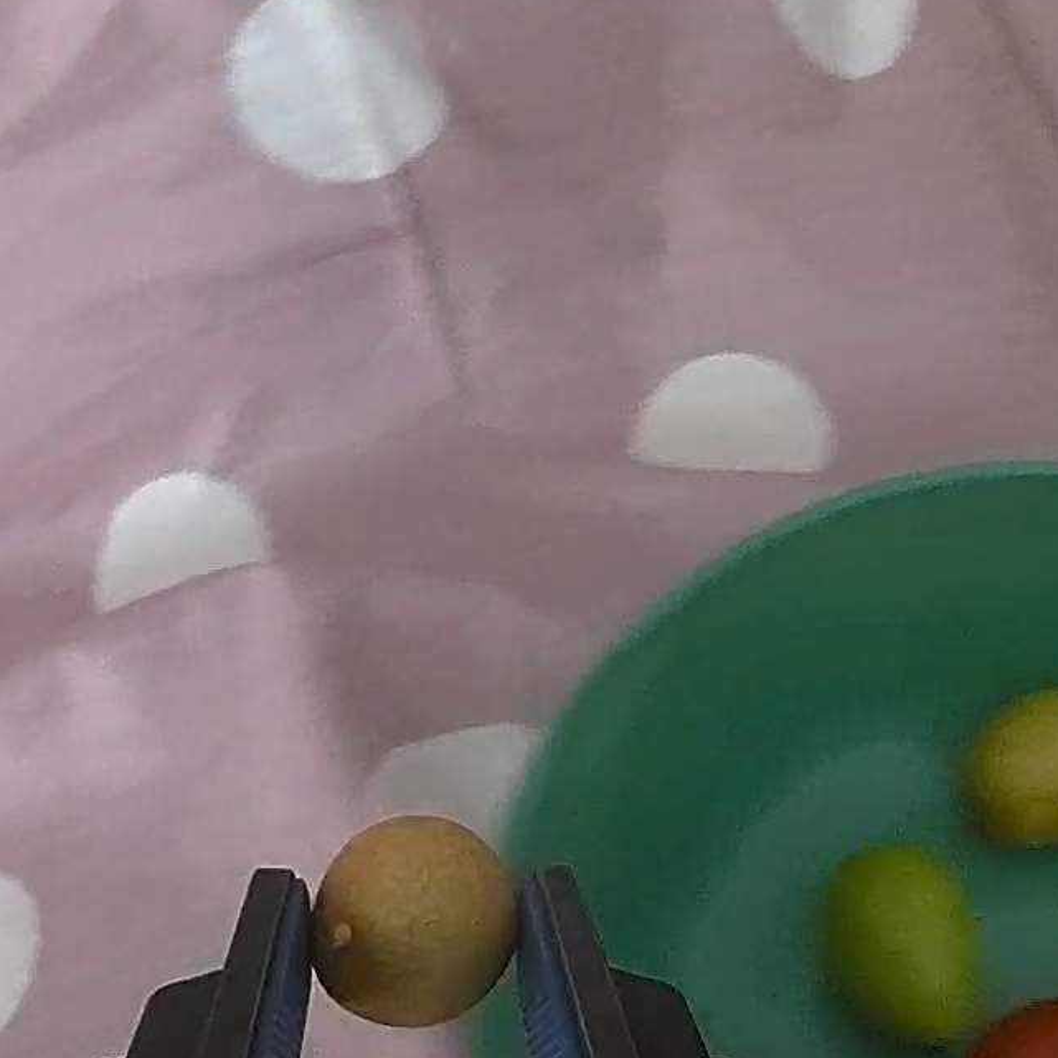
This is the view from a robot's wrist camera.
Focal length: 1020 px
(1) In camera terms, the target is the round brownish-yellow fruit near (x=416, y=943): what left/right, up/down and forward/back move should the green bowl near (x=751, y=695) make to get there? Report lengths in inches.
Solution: Left: 2.9 in, then down: 0.8 in, then back: 4.1 in.
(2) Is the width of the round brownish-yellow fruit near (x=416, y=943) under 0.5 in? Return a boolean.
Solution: False
